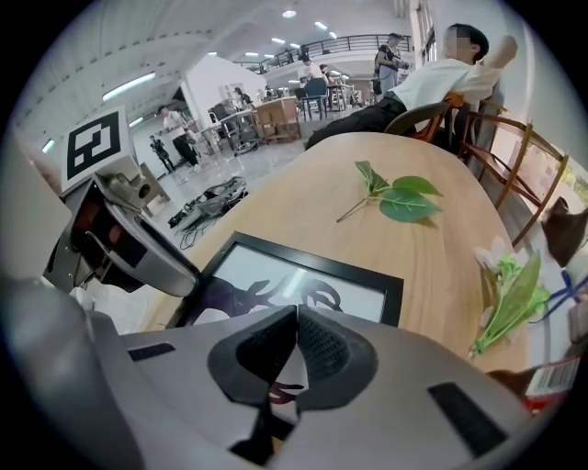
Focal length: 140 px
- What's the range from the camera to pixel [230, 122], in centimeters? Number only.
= 260.2
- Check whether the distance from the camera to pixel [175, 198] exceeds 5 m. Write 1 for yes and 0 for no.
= 0
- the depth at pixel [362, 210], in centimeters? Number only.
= 18.4
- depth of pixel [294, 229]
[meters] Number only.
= 0.186
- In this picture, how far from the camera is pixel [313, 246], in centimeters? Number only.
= 16.3
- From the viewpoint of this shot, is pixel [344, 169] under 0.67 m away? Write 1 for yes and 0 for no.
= 1
